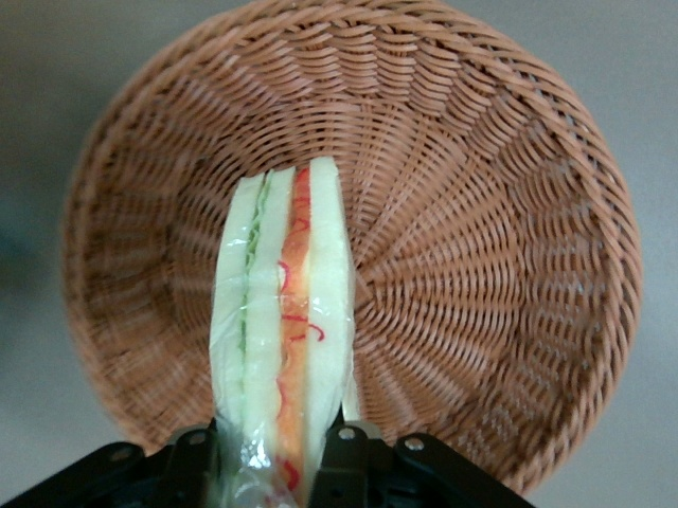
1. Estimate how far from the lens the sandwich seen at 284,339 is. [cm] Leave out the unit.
13.3
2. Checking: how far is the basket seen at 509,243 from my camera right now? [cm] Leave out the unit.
23.5
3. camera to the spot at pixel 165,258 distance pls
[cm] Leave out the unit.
25.6
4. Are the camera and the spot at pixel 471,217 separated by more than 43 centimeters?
No
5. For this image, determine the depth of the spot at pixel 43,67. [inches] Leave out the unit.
9.7
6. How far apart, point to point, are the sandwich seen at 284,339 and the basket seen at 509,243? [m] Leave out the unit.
0.157
